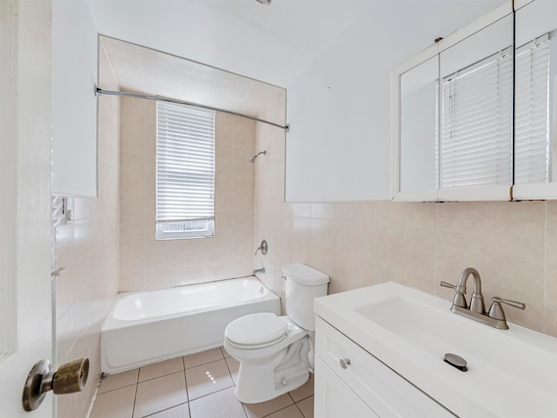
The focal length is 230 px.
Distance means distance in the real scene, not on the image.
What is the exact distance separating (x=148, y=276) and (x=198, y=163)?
1.33m

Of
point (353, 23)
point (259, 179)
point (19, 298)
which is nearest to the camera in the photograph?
point (19, 298)

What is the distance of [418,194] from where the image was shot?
3.21 ft

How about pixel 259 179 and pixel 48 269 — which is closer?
pixel 48 269

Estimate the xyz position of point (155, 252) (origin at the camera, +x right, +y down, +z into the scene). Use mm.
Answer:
(-1315, 460, 2455)

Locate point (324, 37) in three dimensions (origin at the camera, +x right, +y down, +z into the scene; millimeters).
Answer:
(310, -1154, 1552)

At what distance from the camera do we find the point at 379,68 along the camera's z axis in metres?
1.28

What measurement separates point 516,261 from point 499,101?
0.57 meters

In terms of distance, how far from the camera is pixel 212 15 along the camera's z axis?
4.49 ft

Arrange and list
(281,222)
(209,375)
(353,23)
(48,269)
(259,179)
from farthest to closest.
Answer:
(259,179)
(281,222)
(209,375)
(353,23)
(48,269)

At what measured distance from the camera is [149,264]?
2428 mm

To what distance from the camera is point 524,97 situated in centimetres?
75

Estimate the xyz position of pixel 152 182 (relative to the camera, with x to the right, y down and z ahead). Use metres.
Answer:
(-1.35, -0.28, 2.46)

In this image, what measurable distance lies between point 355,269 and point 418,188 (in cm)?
62

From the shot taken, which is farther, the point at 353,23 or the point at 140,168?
the point at 140,168

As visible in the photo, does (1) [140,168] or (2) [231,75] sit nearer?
(2) [231,75]

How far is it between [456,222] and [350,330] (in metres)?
0.63

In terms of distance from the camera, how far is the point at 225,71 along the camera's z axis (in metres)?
1.94

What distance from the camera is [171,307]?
7.80 feet

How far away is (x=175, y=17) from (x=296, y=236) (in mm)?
1706

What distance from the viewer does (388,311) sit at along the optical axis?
1.01 meters

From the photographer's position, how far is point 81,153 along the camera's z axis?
4.20 ft

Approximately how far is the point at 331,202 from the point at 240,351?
1.12 meters
